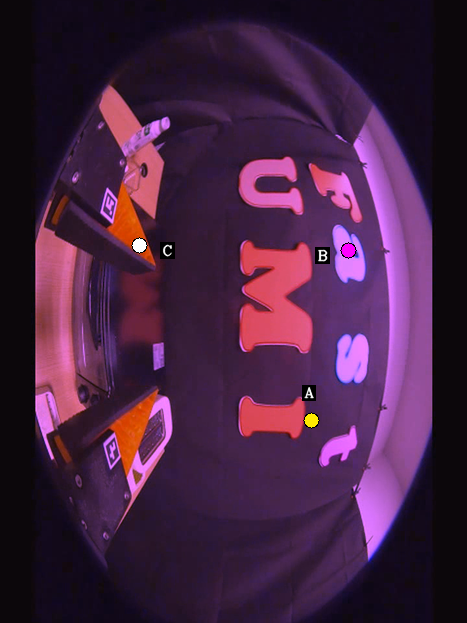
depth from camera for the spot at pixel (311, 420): 0.631 metres
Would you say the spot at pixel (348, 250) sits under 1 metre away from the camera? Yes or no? yes
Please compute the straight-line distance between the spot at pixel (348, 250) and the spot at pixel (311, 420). 0.627 metres
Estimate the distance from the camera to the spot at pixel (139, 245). 0.123 metres
